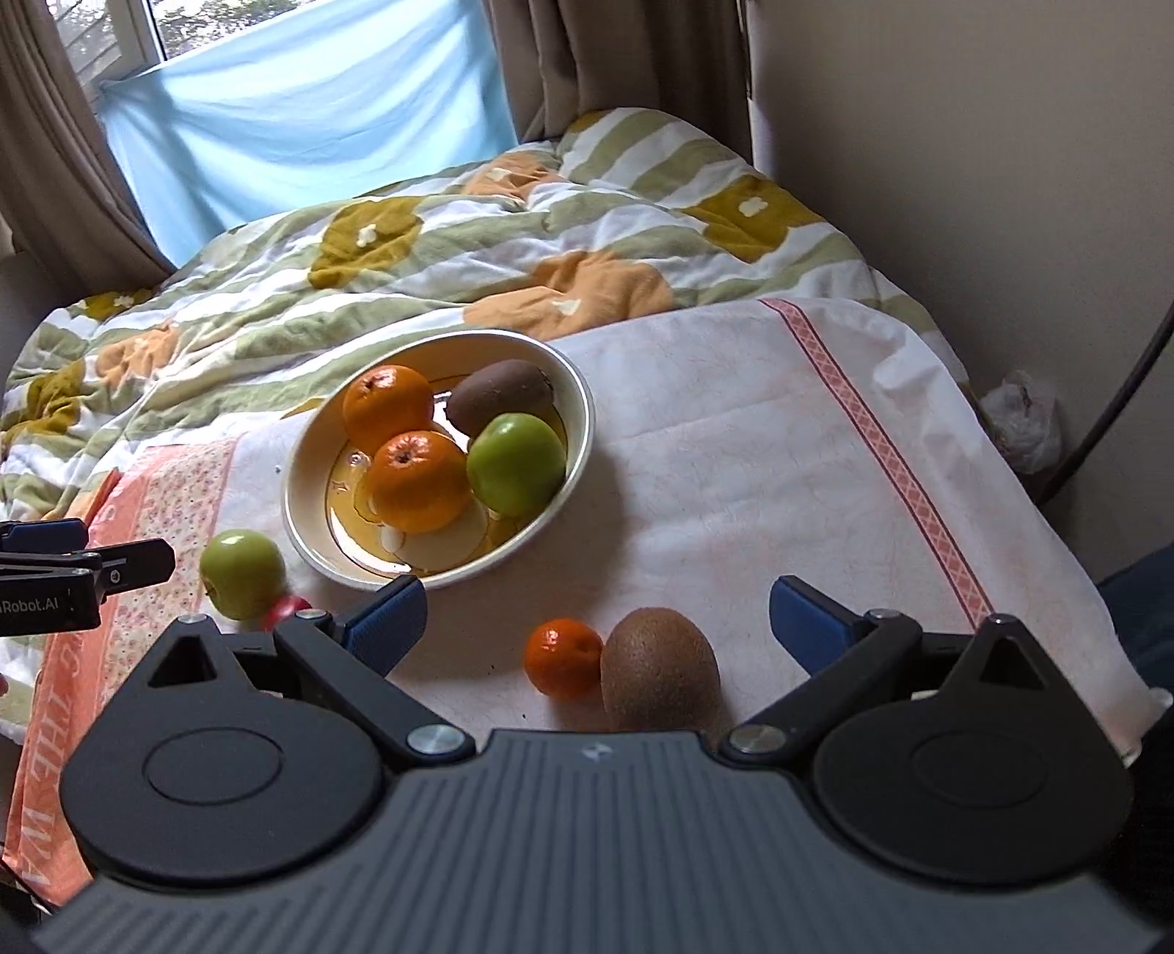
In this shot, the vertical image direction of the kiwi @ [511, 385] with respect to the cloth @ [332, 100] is down.
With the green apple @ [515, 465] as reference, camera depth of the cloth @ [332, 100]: farther.
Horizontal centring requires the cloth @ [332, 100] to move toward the right.
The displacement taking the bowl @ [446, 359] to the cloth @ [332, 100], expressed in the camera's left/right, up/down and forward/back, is 598 millimetres left, 881 millimetres up and 742 millimetres forward.
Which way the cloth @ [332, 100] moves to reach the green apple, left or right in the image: right.
